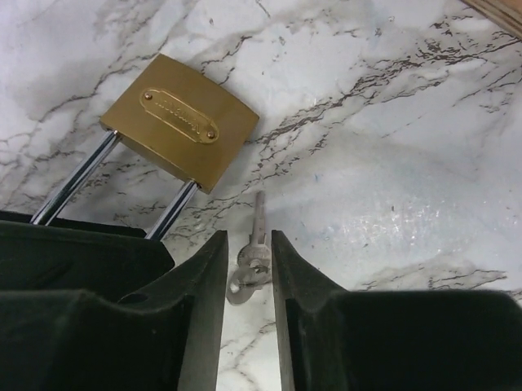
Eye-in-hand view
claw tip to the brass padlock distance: 66 millimeters
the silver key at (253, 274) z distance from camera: 179 millimeters
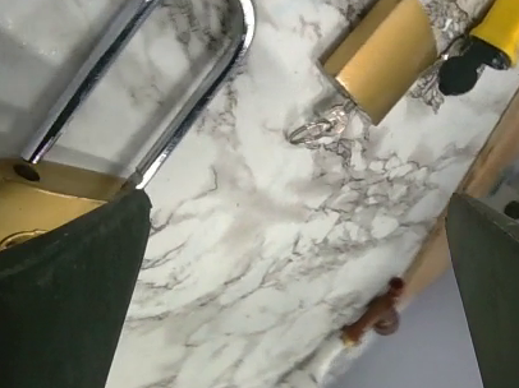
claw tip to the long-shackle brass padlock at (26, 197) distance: 76 millimeters
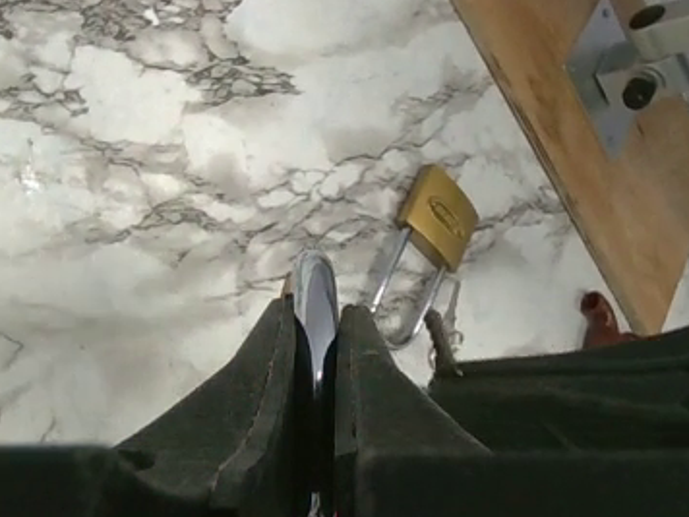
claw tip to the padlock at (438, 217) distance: 327 millimeters
